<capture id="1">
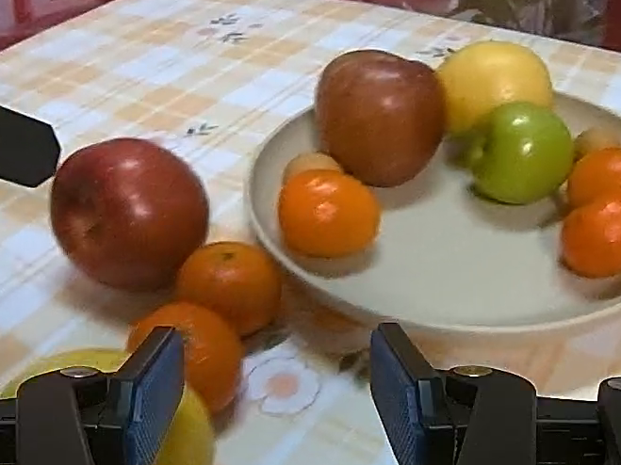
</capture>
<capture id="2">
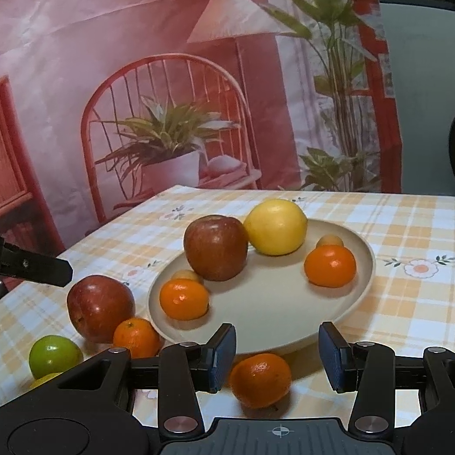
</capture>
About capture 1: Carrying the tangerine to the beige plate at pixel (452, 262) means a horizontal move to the right in the frame.
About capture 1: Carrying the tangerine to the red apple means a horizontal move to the left in the frame.
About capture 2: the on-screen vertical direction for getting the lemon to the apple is down
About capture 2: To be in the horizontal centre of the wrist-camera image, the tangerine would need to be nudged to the left.
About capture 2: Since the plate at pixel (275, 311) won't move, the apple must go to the right in the image to meet it.
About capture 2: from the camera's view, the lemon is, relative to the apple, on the right.
